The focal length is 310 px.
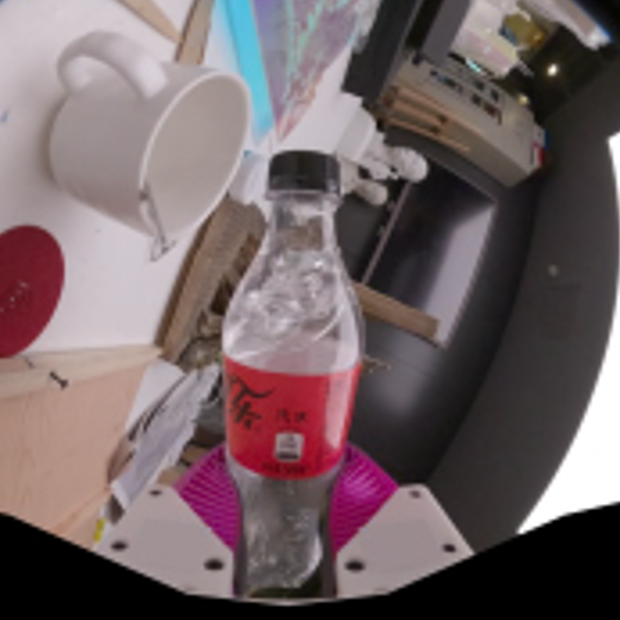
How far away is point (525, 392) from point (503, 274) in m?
1.153

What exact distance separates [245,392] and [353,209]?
8.320 ft

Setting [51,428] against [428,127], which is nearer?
[51,428]

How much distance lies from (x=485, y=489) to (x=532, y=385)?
871 mm

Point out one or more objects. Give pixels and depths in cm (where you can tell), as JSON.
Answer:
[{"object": "white pitcher", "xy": [145, 137], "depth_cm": 8.6}, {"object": "round red disc", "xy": [16, 281]}]

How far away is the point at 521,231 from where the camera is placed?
2.567 meters

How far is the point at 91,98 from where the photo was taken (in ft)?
0.279

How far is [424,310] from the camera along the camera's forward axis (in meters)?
2.412

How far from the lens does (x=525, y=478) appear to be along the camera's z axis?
4.891 feet

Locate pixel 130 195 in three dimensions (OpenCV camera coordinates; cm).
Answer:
(-6.8, -4.5, 10.1)

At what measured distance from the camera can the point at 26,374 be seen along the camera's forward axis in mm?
135

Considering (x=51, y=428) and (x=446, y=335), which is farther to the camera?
(x=446, y=335)

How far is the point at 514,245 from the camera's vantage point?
2561 mm

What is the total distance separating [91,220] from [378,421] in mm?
2645

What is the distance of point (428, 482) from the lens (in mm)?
2509

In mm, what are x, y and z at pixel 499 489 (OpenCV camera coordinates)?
(1419, 1275, 1663)

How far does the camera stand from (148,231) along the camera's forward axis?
0.402 feet

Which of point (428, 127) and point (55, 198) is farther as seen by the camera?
point (428, 127)
